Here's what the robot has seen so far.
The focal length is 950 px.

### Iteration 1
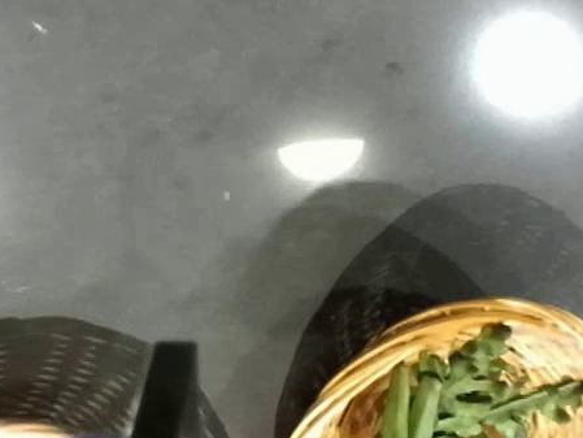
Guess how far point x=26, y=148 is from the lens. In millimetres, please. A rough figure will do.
Looks like 346 mm.

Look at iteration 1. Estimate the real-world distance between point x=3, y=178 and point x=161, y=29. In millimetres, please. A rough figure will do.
79 mm or so.

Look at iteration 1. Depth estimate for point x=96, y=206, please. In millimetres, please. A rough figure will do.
Depth: 360 mm.


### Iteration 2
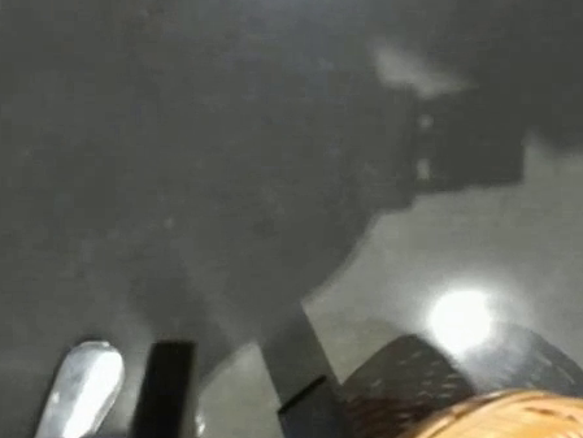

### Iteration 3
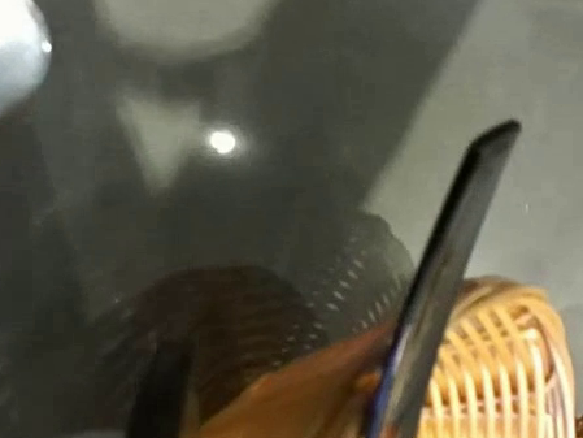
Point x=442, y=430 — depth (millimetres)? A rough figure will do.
It's roughly 259 mm from the lens.

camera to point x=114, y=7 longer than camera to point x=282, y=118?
No

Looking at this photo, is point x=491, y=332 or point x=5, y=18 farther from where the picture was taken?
That's point x=491, y=332.

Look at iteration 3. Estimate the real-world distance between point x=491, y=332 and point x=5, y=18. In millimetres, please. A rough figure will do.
Just about 133 mm.

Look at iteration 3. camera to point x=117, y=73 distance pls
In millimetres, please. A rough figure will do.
183 mm from the camera.


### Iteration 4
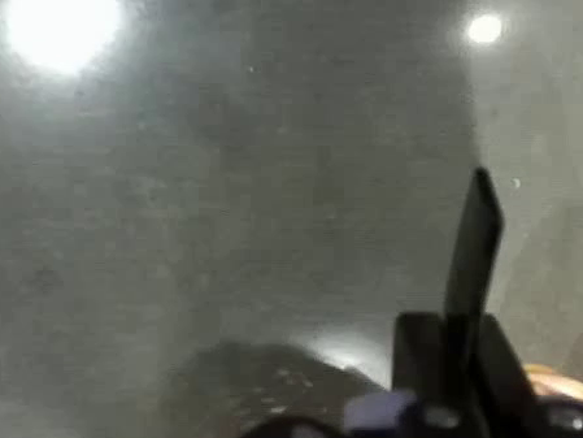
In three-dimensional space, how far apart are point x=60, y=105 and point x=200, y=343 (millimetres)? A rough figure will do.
Somewhere around 75 mm.

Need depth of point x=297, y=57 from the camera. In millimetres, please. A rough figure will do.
294 mm.

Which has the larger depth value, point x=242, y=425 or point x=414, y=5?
Point x=414, y=5, by depth.

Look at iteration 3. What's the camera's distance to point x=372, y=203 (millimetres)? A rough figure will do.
Point x=372, y=203 sits about 263 mm away.

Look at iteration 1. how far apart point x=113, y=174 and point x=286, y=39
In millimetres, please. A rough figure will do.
My estimate is 82 mm.

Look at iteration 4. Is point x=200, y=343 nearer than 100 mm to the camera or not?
No

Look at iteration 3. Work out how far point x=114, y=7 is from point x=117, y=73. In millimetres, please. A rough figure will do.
12 mm

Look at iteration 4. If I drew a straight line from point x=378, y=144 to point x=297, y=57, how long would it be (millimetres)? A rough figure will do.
The distance is about 39 mm.

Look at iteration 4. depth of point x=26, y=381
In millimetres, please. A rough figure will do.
237 mm, roughly.

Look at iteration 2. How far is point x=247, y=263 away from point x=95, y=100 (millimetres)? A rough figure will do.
They're about 69 mm apart.

